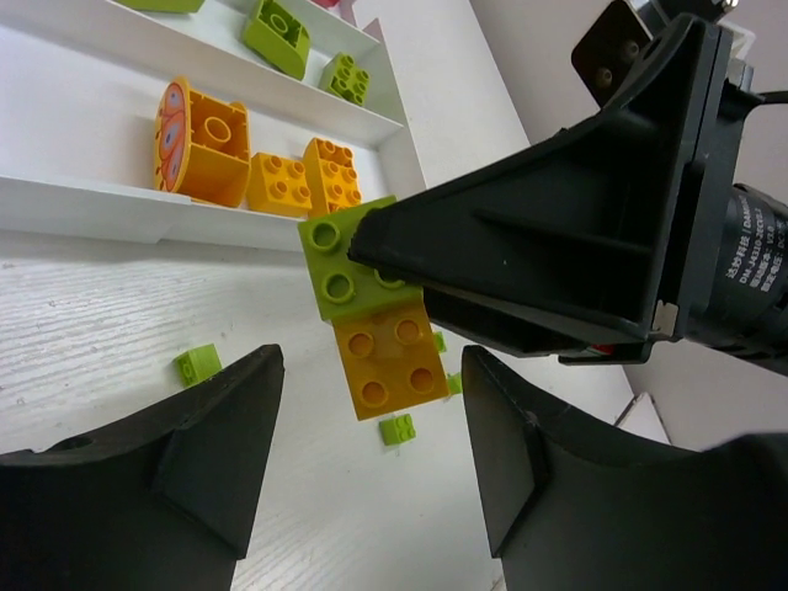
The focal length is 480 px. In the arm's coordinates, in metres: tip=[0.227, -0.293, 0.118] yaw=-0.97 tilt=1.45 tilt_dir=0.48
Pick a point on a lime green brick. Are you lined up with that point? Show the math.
Lime green brick: pixel (351, 289)
Where the gripper would land, going straight down: (377, 355)
Offset right in the image ≈ -0.018 m
Offset up in the image ≈ 0.012 m
Image right, in the arm's axes = (cos(yaw), sin(yaw)) = (cos(-0.97), sin(-0.97)) = (0.565, -0.825)
Image up, in the arm's axes = (-sin(yaw), cos(yaw)) = (0.825, 0.565)
Move = offset right × image right + offset up × image up = -0.018 × (0.565, -0.825) + 0.012 × (0.825, 0.565) = (0.000, 0.022) m
Goal = tip + move = (0.227, -0.293) + (0.000, 0.022) = (0.227, -0.271) m
Length of the move = √(0.000² + 0.022²) = 0.022 m
Lined up (within 0.02 m)? 0.022 ≥ 0.02, so no
